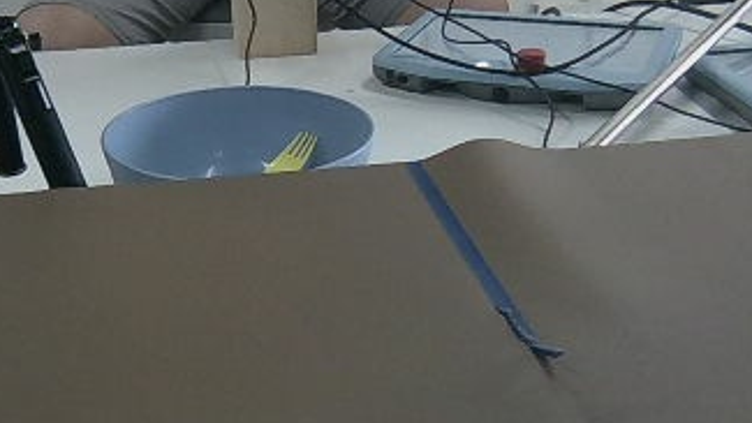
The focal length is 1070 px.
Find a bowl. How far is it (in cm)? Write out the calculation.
Pixel: (216, 130)
Edge pixels: (102, 143), (369, 118)
Size in the image = √((369 - 102)² + (143 - 118)²) = 268 px
Physical size ≈ 19.7 cm
Depth = focal length · physical size / size in the image = 1070 · 19.7 / 268 = 78.7 cm
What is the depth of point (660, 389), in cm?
46.4
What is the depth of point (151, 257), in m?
0.59
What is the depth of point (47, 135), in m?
0.70
